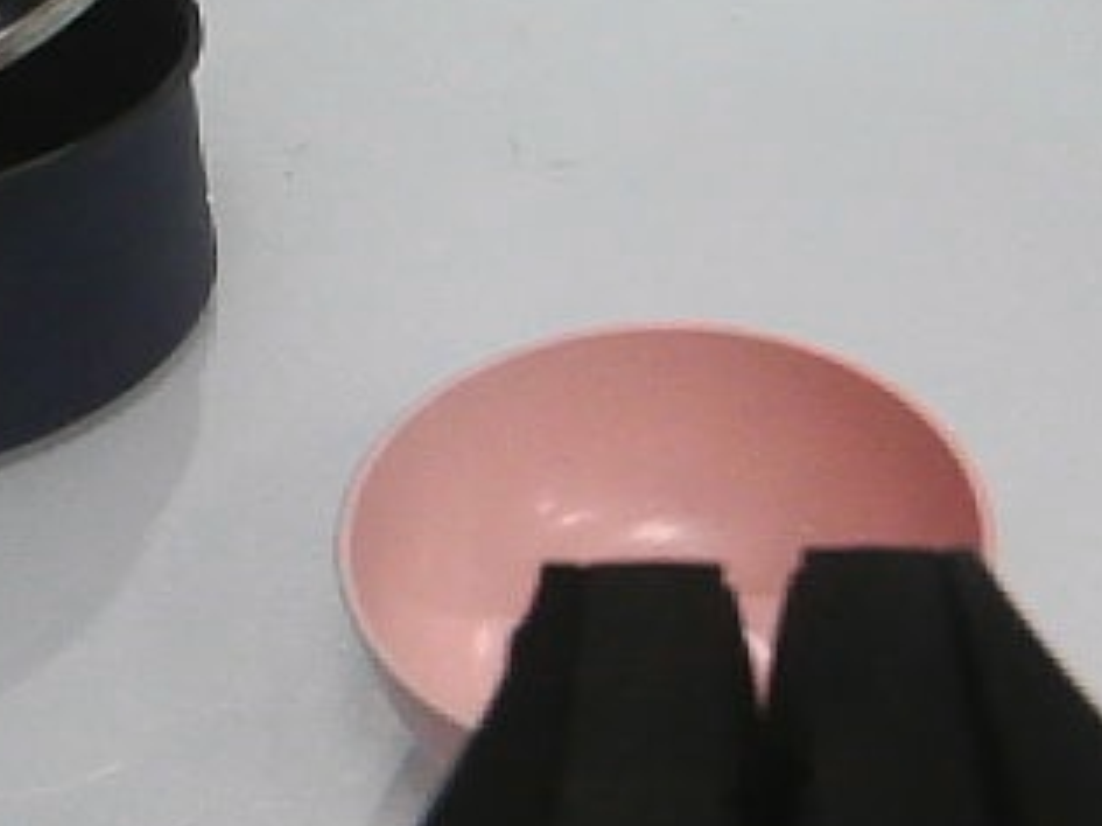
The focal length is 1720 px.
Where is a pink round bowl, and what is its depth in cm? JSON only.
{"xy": [718, 446], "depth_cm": 41.6}
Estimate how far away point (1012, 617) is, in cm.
10.8
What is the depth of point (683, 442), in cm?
41.6
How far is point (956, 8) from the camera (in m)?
0.713
